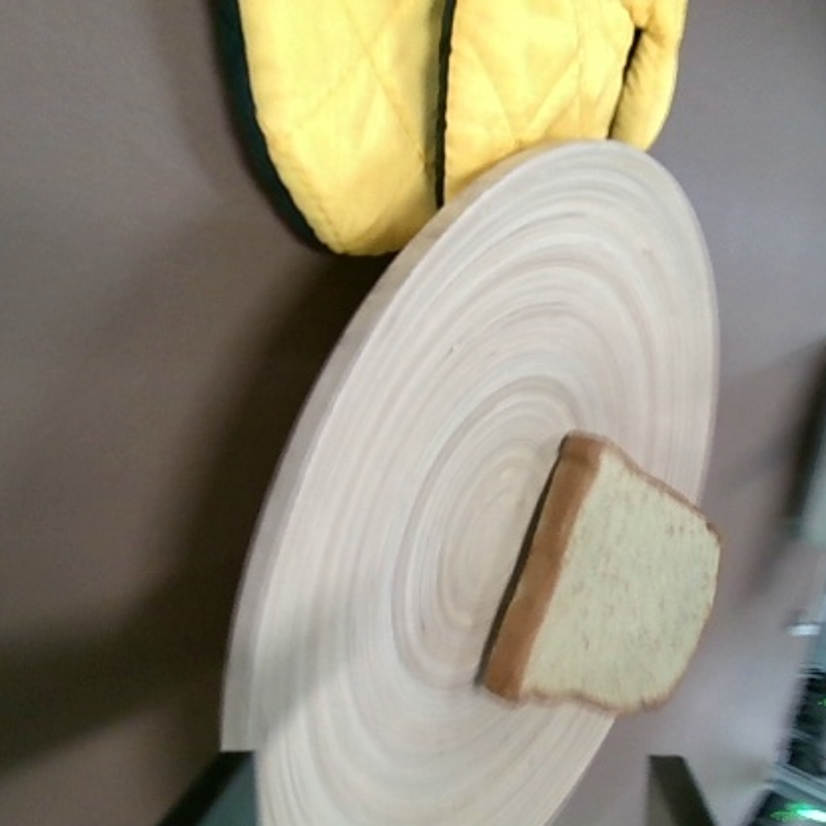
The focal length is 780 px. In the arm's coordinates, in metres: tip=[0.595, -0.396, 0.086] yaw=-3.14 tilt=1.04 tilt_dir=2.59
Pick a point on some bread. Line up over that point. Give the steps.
Bread: pixel (609, 597)
Spot straight below the gripper: (283, 680)
Error right in the picture ≈ 0.167 m
Error up in the picture ≈ -0.089 m (measured parallel to the ground, though from here the point appears above the landing spot)
Picture right, in the arm's axes = (cos(yaw), sin(yaw)) = (cos(-3.14), sin(-3.14)) = (-1.000, -0.002)
Picture up, in the arm's axes = (-sin(yaw), cos(yaw)) = (0.002, -1.000)
Move = error right · picture right + error up · picture up = 0.167 · (-1.000, -0.002) + (-0.089) · (0.002, -1.000) = (-0.167, 0.089) m
Goal = tip + move = (0.595, -0.396) + (-0.167, 0.089) = (0.428, -0.307) m
Distance to move = √((-0.167)² + 0.089²) = 0.189 m
Already lined up (within 0.02 m)? 0.189 ≥ 0.02, so no
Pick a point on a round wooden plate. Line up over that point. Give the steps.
Round wooden plate: pixel (547, 310)
Spot straight below the gripper: (283, 680)
Error right in the picture ≈ 0.143 m
Error up in the picture ≈ 0.049 m
Picture right, in the arm's axes = (cos(yaw), sin(yaw)) = (cos(-3.14), sin(-3.14)) = (-1.000, -0.002)
Picture up, in the arm's axes = (-sin(yaw), cos(yaw)) = (0.002, -1.000)
Move = error right · picture right + error up · picture up = 0.143 · (-1.000, -0.002) + 0.049 · (0.002, -1.000) = (-0.143, -0.049) m
Goal = tip + move = (0.595, -0.396) + (-0.143, -0.049) = (0.452, -0.445) m
Distance to move = √((-0.143)² + (-0.049)²) = 0.151 m
Already lined up (within 0.02 m)? 0.151 ≥ 0.02, so no
